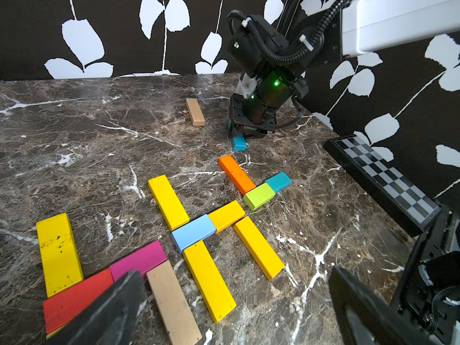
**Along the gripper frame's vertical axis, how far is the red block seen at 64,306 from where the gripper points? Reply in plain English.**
In the end effector's frame, the vertical correction needed to align with the red block seen at 64,306 is 4.7 inches down.

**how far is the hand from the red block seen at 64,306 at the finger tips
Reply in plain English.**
The Euclidean distance from the gripper fingertips to the red block seen at 64,306 is 8.5 inches.

